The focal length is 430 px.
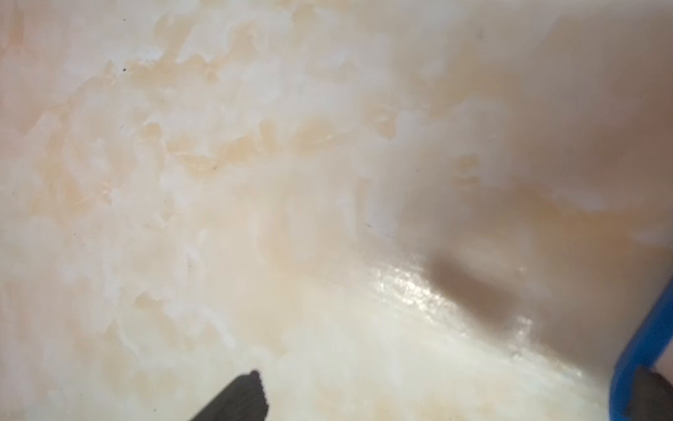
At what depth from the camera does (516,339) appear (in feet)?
0.364

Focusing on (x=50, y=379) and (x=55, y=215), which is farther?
(x=50, y=379)

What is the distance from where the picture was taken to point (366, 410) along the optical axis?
0.486ft

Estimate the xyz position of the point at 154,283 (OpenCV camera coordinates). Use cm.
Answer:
(-7.3, 2.7, 20.8)

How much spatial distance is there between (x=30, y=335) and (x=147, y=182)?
0.140 meters

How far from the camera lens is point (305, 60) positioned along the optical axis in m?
0.140

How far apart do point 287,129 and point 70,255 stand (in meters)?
0.152

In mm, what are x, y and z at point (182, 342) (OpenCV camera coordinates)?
(-60, 49, 203)

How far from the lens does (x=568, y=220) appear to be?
9.7 cm

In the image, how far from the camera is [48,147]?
0.245 m

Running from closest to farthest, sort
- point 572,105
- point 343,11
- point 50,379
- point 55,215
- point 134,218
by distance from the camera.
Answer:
point 572,105, point 343,11, point 134,218, point 55,215, point 50,379

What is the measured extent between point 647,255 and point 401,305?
0.070 meters

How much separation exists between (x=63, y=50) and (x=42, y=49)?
0.018m

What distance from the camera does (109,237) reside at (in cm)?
22.4

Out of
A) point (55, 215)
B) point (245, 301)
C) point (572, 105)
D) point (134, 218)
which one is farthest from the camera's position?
point (55, 215)

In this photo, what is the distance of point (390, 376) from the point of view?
0.139 metres

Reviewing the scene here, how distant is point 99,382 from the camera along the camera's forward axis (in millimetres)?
249

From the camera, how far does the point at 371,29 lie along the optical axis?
0.123m

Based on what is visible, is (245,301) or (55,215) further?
(55,215)

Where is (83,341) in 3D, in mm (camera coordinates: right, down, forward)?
(-119, 57, 252)

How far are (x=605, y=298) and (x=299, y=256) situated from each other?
0.097m

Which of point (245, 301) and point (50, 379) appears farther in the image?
point (50, 379)

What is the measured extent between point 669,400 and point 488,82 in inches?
2.96
